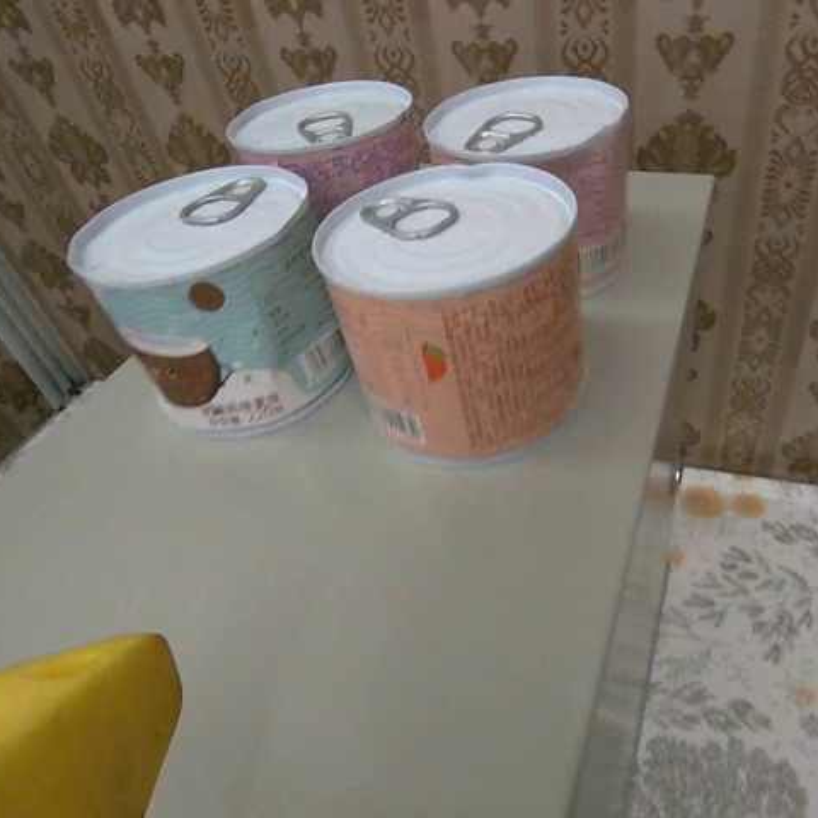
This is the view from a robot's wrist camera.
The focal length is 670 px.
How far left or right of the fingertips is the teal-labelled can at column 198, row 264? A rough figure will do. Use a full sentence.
The off-center distance of the teal-labelled can at column 198, row 264 from the gripper centerline is 86 mm to the left.
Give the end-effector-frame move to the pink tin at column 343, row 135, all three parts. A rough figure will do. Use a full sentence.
Your fingertips get to the pink tin at column 343, row 135 if you move the hand 59 mm to the left, 59 mm up and 201 mm forward.
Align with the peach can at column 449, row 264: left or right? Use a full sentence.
The lateral correction needed for the peach can at column 449, row 264 is to the left.
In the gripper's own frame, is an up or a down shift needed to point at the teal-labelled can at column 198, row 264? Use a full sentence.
For pointing at the teal-labelled can at column 198, row 264, the required vertical shift in the gripper frame is up.
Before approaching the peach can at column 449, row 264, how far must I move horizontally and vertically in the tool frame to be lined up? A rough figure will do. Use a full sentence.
The alignment correction needed for the peach can at column 449, row 264 in the gripper frame is 14 mm to the left and 33 mm up.
